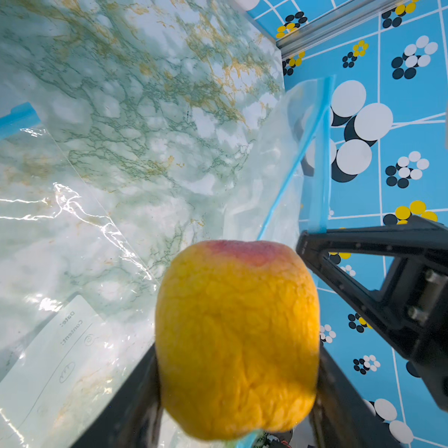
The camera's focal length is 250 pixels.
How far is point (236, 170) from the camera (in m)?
0.437
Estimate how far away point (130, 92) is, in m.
0.283
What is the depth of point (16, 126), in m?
0.198
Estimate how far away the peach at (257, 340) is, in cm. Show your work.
True size ≈ 5.1 cm
Edge pixels: (155, 340), (319, 340)
Size in pixels = 319 - 155 = 164 px
Distance from the camera = focal length · true size / size in pixels = 250 · 5.1 / 164 = 7.8 cm
